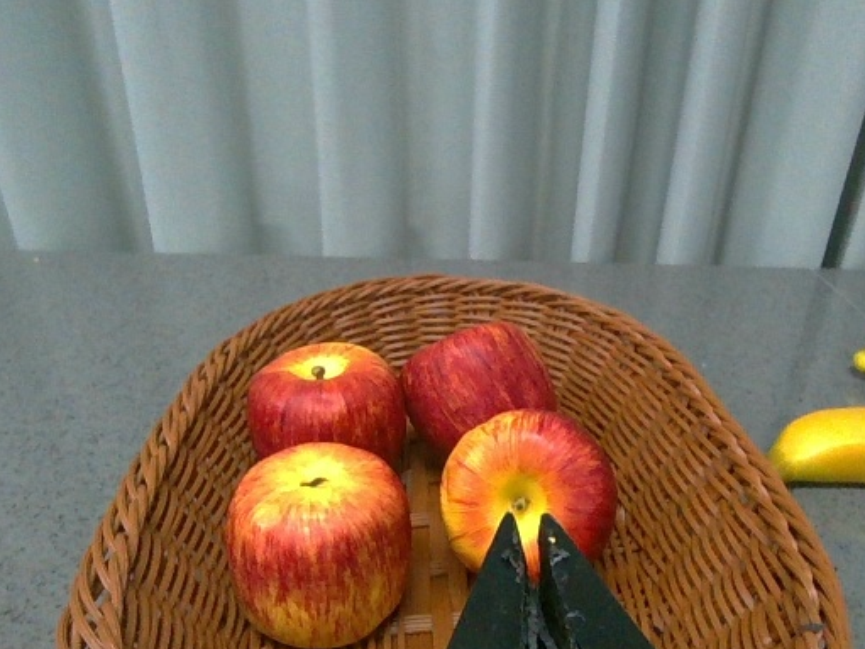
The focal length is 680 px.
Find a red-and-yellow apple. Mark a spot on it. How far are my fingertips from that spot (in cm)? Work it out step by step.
Where the fingertips would meet: at (512, 525), depth ≈ 10.2 cm
Red-and-yellow apple: at (327, 390), depth ≈ 28.7 cm
Ahead = object depth - fingertip depth = 28.7 - 10.2 = 18.5 cm
Right of the fingertips ≈ -6.2 cm
Down from the fingertips ≈ -1.8 cm
Distance = sqrt(ahead^2 + right^2 + down^2) = sqrt(18.5^2 + (-6.2)^2 + (-1.8)^2) = 19.6 cm
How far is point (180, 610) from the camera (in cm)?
23.0
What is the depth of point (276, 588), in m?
0.22
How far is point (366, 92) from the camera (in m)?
0.58
